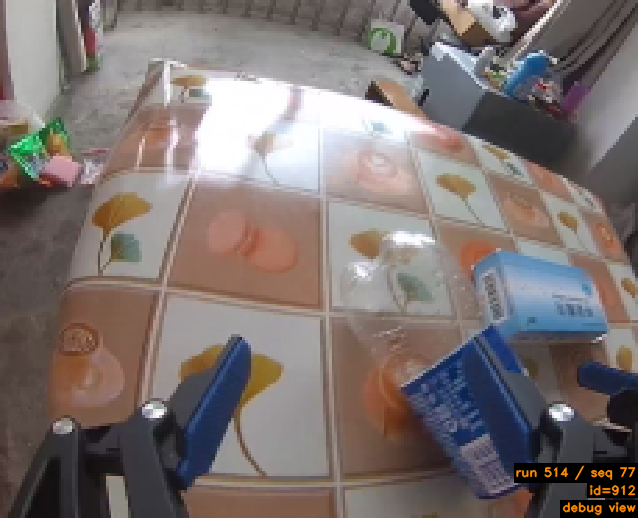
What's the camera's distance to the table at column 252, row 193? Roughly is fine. approx. 25 cm
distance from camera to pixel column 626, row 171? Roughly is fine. approx. 100 cm
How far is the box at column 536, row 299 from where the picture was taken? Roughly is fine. approx. 22 cm
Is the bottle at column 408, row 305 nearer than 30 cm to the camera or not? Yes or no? yes
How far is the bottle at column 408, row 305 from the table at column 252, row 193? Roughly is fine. approx. 14 cm
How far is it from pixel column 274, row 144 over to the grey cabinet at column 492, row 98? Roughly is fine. approx. 87 cm
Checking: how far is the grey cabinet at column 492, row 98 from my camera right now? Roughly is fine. approx. 85 cm
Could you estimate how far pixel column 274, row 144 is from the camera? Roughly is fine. approx. 29 cm
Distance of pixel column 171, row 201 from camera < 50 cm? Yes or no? yes
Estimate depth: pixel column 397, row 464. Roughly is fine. approx. 16 cm
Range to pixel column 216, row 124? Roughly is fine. approx. 29 cm
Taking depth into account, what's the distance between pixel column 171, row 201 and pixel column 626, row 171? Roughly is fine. approx. 165 cm
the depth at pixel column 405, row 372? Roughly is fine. approx. 20 cm
